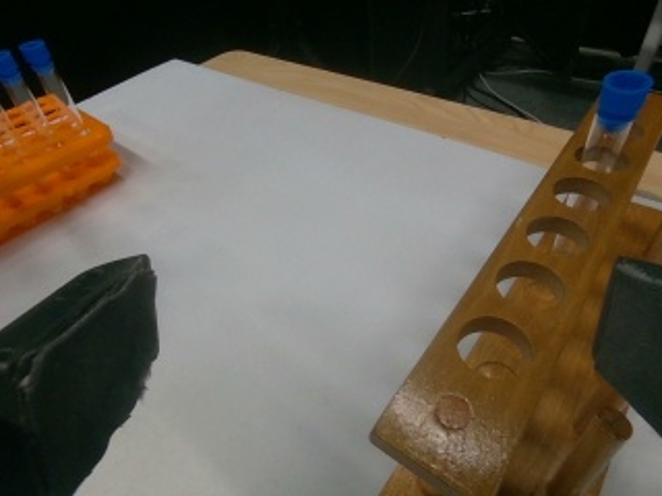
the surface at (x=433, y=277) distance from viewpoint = 10.8 in
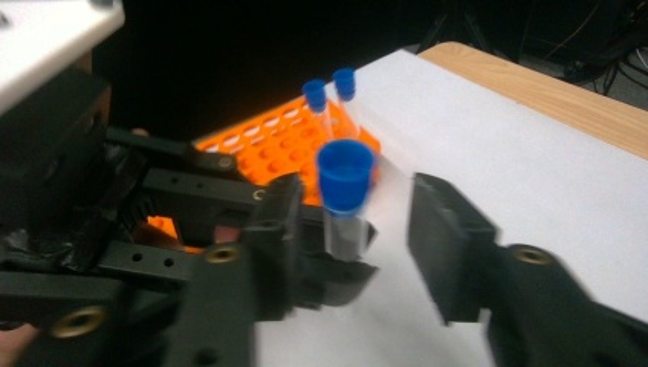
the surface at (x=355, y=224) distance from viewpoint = 4.4 in
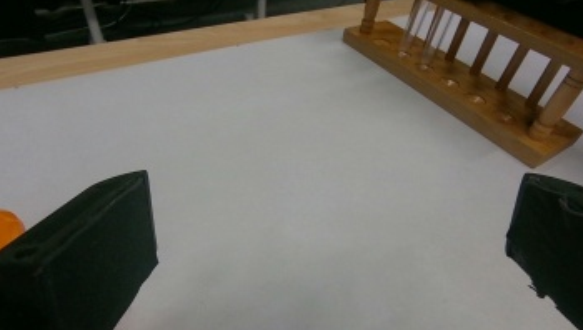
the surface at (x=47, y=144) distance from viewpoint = 10.0 in
